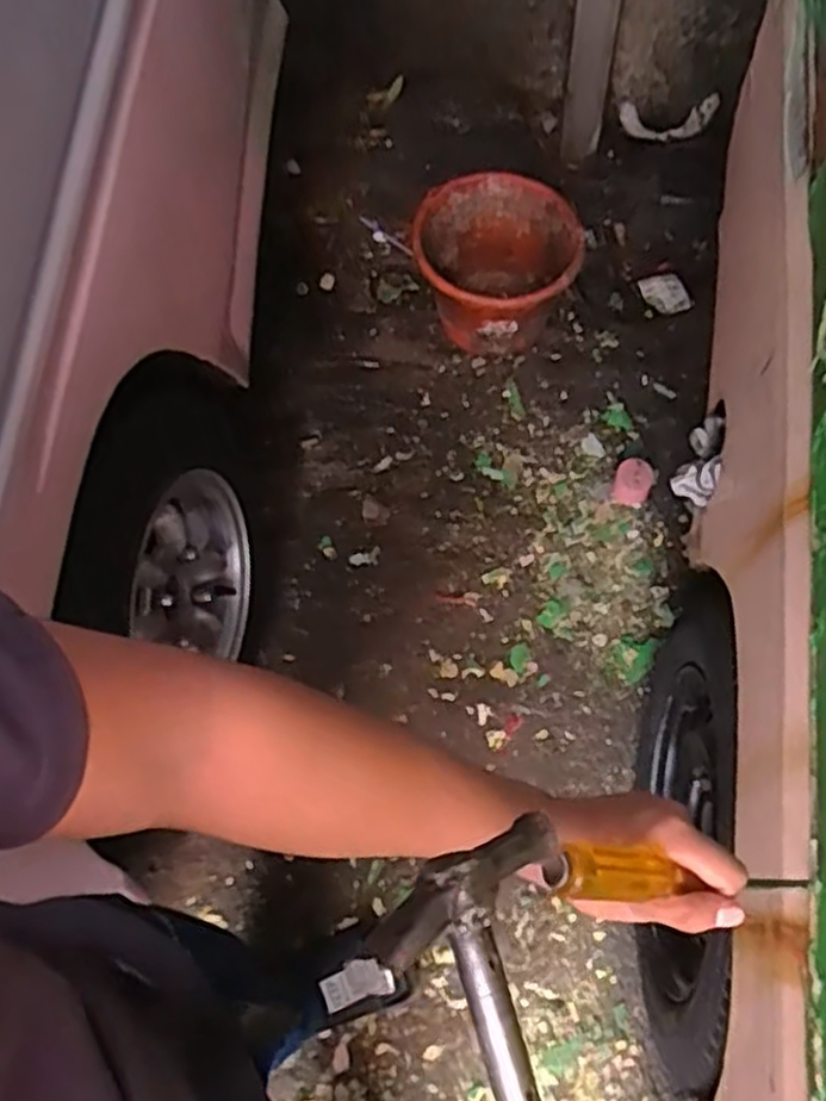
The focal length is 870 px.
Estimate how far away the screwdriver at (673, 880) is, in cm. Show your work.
Edges: (543, 870), (810, 880)
Actual size across the view ≈ 14.9 cm
Size in pixels = √((810 − 543)² + (880 − 870)²) = 267 px
Depth = focal length × actual size / size in pixels = 870 × 14.9 / 267 = 48.6 cm
